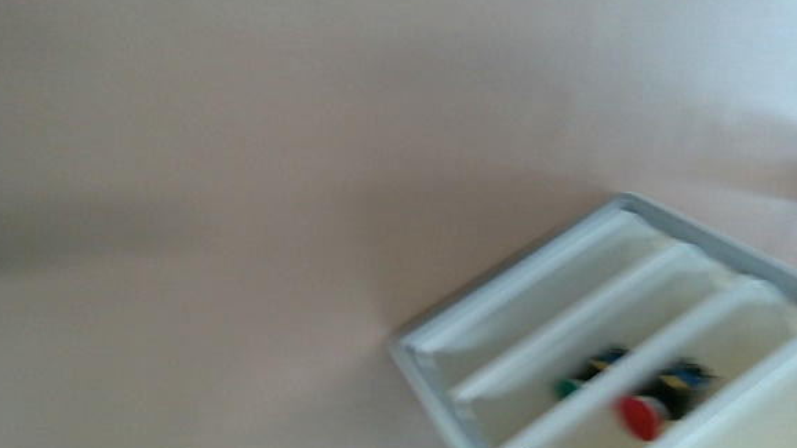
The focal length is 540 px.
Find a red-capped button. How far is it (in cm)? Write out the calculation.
Position in the image: (644, 414)
Edges: (627, 429), (654, 402)
Span in the image = sqrt((654 - 627)^2 + (429 - 402)^2) = 38 px
Actual span ≈ 3.0 cm
Depth = focal length * actual span / span in the image = 540 * 3.0 / 38 = 42.6 cm
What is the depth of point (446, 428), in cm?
42.7
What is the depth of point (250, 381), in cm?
46.9
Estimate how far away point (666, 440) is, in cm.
38.3
